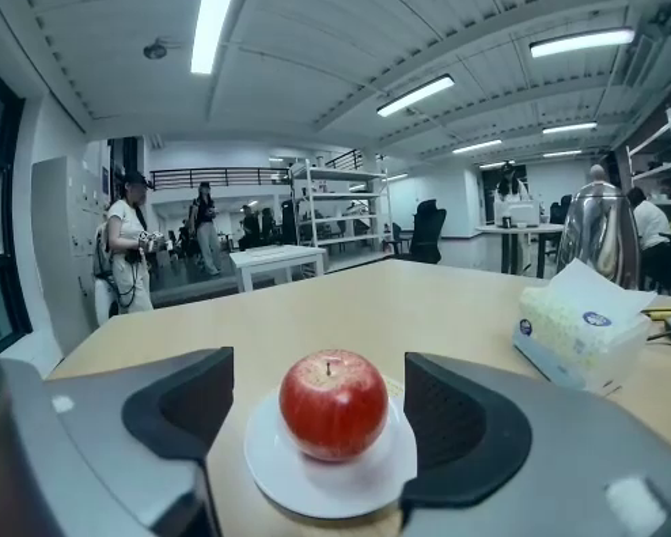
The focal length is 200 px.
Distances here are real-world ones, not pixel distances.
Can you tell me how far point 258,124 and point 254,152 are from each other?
4224 millimetres

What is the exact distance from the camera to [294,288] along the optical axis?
0.58 m

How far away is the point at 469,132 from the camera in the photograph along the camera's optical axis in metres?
3.71

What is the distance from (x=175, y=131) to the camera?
2162 millimetres

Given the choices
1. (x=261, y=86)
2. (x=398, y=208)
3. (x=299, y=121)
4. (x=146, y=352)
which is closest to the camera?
(x=146, y=352)

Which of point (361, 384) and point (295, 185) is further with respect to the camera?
point (295, 185)

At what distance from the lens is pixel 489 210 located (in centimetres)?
482.1

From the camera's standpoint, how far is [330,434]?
9.7cm

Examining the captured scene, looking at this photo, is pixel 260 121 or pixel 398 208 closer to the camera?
pixel 260 121

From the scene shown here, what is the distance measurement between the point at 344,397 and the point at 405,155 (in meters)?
5.77

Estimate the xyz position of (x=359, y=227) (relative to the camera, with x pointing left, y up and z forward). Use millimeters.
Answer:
(-596, 1006, 5002)

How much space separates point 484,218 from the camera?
4976mm

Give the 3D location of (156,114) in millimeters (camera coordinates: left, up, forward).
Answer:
(2536, 2178, 1842)

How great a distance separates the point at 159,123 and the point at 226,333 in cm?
367.2

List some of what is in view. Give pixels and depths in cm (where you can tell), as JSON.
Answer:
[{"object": "plate", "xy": [289, 480]}, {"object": "apple", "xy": [333, 404], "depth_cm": 10.5}]

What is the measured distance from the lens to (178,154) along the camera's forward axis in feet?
17.58

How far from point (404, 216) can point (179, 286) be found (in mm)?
5495

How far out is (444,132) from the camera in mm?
3737
